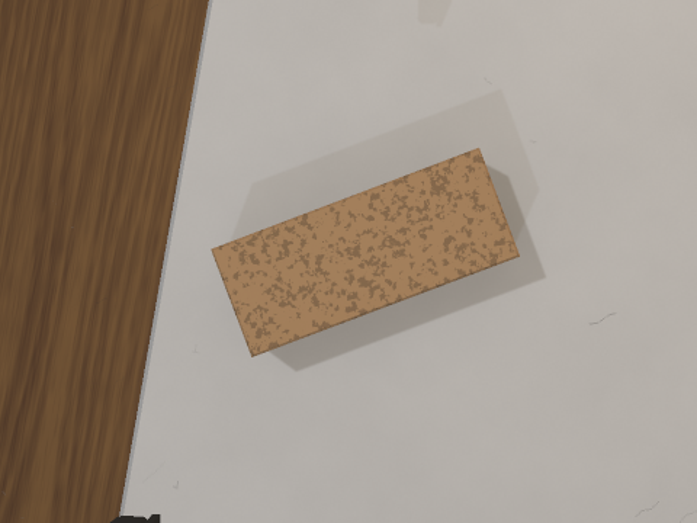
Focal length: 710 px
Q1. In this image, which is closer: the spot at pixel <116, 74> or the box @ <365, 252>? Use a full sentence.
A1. Comparing how far the spot at pixel <116, 74> and the box @ <365, 252> are from the camera, the nearer is the box @ <365, 252>.

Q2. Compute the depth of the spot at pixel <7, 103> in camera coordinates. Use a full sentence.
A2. Along the camera's viewing axis, the spot at pixel <7, 103> is 97.6 centimeters out.

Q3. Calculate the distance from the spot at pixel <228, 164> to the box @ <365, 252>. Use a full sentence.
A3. The Euclidean distance from the spot at pixel <228, 164> to the box @ <365, 252> measures 6.2 centimeters.

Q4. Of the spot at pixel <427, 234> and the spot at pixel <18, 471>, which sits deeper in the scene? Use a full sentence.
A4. Ranking the spot at pixel <427, 234> and the spot at pixel <18, 471> by depth, the farther comes out as the spot at pixel <18, 471>.

